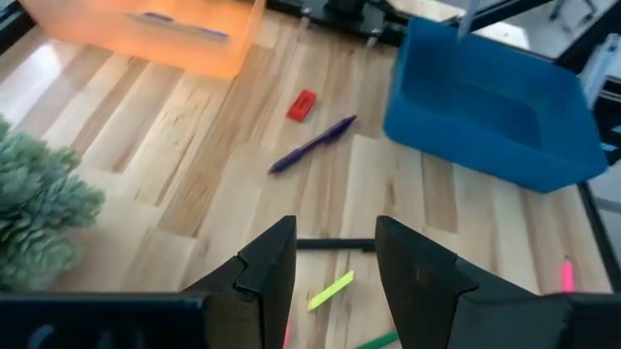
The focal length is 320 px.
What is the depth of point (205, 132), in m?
0.35
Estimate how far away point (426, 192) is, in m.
0.37
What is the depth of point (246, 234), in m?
0.30
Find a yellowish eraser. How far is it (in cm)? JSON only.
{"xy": [343, 281], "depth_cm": 27.8}
